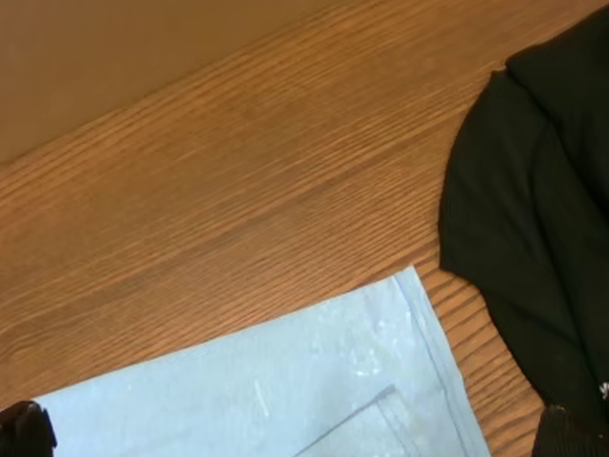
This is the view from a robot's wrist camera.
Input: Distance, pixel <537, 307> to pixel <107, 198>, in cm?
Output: 33.6 cm
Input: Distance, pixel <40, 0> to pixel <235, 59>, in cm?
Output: 17.2 cm
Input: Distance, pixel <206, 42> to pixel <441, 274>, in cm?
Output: 28.7 cm
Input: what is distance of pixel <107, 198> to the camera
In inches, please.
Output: 16.7 in
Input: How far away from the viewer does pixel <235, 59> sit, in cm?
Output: 48.3 cm
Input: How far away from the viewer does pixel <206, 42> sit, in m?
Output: 0.464 m
